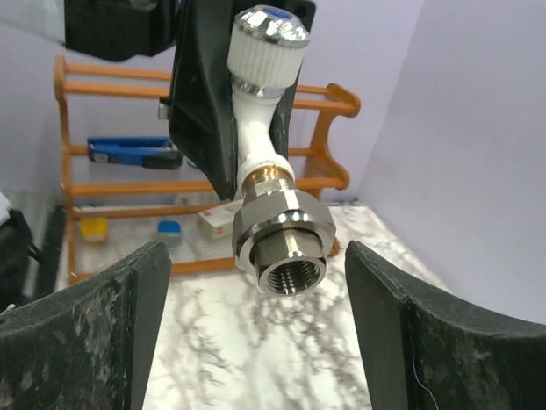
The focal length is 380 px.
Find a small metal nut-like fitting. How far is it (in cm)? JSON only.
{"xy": [283, 221], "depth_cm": 13.7}
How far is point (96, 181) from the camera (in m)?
0.63
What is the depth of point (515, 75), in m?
0.64
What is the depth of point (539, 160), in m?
0.61
